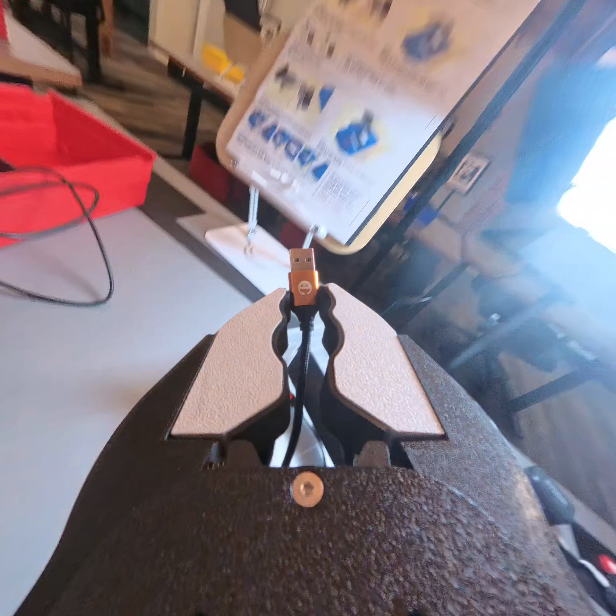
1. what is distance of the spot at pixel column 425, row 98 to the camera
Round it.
Roughly 0.38 m.
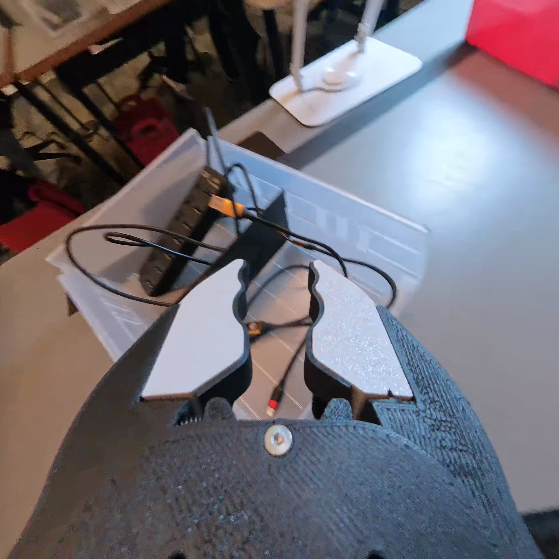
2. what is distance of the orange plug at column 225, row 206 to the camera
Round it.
Roughly 0.22 m.
